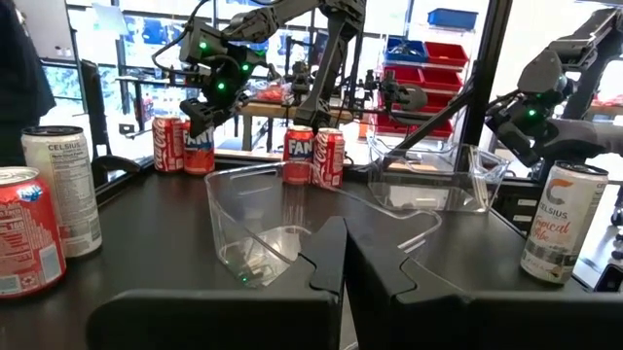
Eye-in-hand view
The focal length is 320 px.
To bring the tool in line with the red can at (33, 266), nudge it left.
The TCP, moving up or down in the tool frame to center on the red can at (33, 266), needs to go 13.5 cm down.
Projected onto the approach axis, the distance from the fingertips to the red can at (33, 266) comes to 16.7 cm.
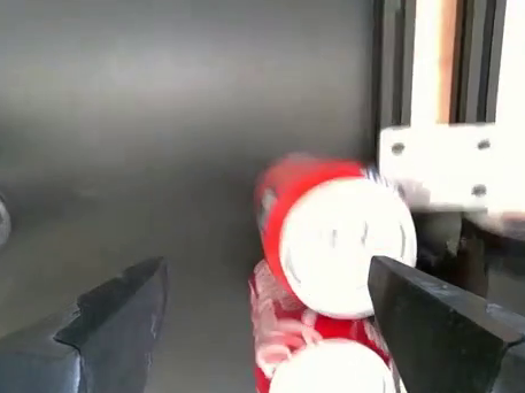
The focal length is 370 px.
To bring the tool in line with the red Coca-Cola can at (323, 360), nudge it right.
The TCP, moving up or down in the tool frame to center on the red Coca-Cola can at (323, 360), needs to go 6.3 cm down.
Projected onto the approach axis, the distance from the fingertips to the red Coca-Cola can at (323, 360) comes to 3.3 cm.
